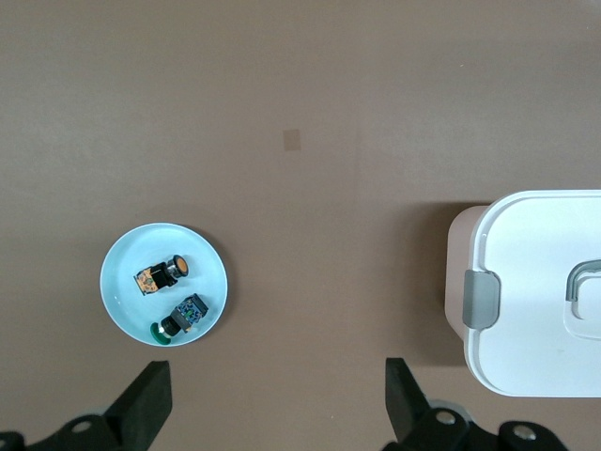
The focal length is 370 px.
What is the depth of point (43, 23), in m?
0.507
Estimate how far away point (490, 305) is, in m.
0.400
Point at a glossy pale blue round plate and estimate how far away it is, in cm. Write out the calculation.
Position in the image: (148, 244)
Edge pixels: (118, 240), (209, 330)
Size in the image = sqrt((209 - 118)^2 + (330 - 240)^2) = 128 px
Actual size ≈ 18.7 cm
Depth = focal length * actual size / size in the image = 370 * 18.7 / 128 = 54.1 cm
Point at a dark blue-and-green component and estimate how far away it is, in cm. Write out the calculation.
Position in the image: (191, 310)
Edge pixels: (155, 339), (203, 302)
Size in the image = sqrt((203 - 155)^2 + (339 - 302)^2) = 61 px
Actual size ≈ 8.7 cm
Depth = focal length * actual size / size in the image = 370 * 8.7 / 61 = 52.8 cm
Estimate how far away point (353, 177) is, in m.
0.536
